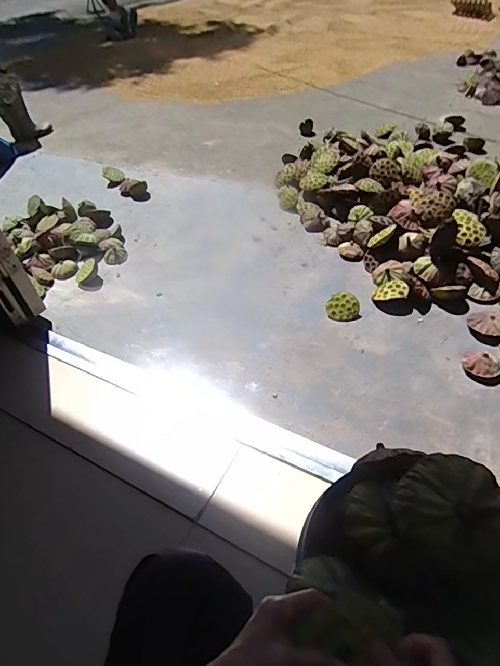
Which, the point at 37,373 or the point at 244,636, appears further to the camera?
the point at 37,373

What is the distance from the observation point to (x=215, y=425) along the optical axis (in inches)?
39.93

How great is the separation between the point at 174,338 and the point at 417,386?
2.419 feet

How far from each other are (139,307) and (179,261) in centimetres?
28.1

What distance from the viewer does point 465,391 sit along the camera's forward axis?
3.501ft

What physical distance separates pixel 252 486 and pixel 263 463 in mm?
57

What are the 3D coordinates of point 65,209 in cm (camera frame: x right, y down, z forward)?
(-88.0, -59.0, 191.2)

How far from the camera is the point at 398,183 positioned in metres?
1.67

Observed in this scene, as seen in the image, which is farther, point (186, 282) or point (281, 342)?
point (186, 282)

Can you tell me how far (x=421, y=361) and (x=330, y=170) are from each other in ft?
3.49

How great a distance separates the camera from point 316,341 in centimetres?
123.0

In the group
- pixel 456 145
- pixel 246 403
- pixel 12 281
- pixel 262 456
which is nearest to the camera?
pixel 262 456

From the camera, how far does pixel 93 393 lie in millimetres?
1154

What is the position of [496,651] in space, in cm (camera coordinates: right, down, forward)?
(24.9, 32.2, 40.4)

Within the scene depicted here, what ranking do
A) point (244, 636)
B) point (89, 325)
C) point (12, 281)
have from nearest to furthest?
point (244, 636), point (12, 281), point (89, 325)

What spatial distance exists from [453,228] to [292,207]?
692 mm

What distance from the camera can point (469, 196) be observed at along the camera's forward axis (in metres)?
1.53

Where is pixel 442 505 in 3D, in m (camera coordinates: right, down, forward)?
(0.203, 0.183, 0.424)

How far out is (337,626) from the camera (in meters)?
0.34

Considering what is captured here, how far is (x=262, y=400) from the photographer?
1.10m

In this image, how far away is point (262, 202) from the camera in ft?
6.09

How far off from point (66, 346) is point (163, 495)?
2.064 feet

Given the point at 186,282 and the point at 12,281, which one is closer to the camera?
the point at 12,281
